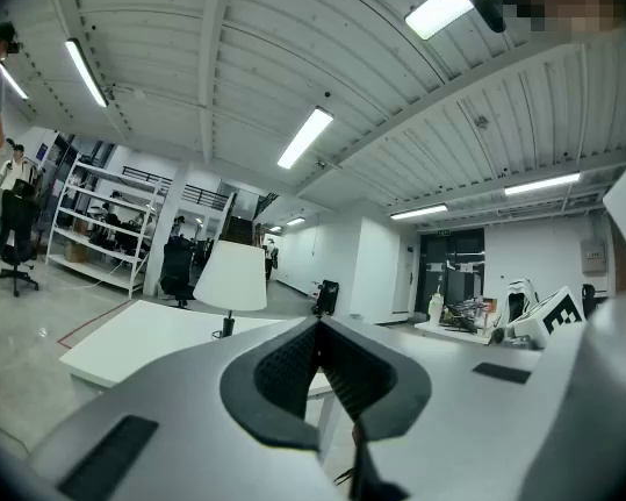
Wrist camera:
What's farther from the viewpoint: the lamp at (230, 278) or point (434, 269)?

Point (434, 269).

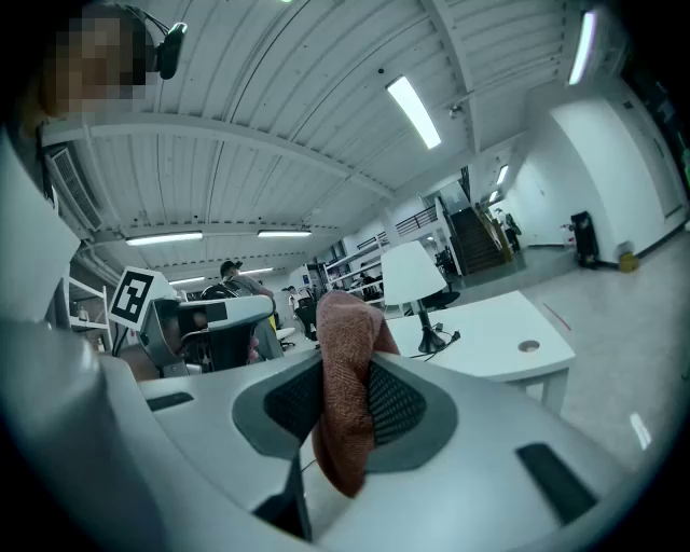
What's farther from the viewpoint: point (230, 256) or the lamp at (415, 275)?

Point (230, 256).

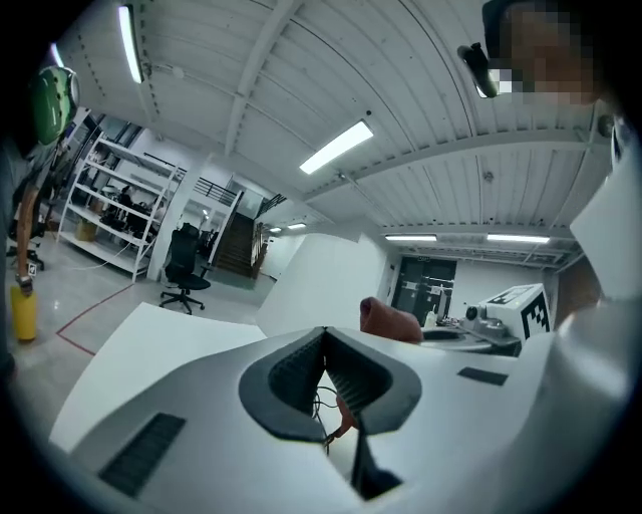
What's farther from the viewpoint: point (416, 154) or point (226, 347)?

Point (416, 154).

